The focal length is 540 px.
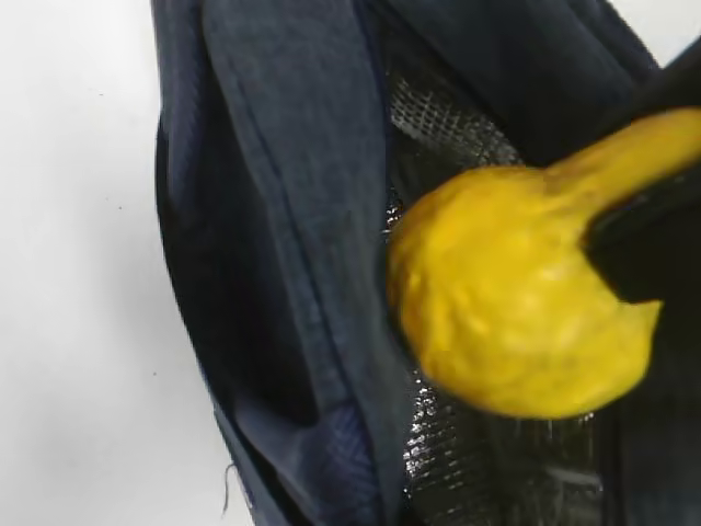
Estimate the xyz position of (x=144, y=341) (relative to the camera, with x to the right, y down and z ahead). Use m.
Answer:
(-0.103, 0.048, 0.271)

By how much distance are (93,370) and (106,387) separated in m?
0.010

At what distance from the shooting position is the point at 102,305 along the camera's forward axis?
0.272 m

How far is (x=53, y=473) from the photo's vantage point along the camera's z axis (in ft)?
0.885

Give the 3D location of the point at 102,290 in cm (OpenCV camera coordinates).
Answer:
(-12.4, 2.3, 27.2)

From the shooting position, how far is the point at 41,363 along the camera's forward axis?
26.7cm

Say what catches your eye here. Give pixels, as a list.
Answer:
- pear (515, 297)

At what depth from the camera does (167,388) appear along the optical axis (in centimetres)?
27.0

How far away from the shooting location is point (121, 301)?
272 millimetres

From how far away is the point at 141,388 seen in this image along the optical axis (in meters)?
0.269

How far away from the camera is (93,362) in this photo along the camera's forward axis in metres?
0.269

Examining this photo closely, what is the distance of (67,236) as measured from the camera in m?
0.273
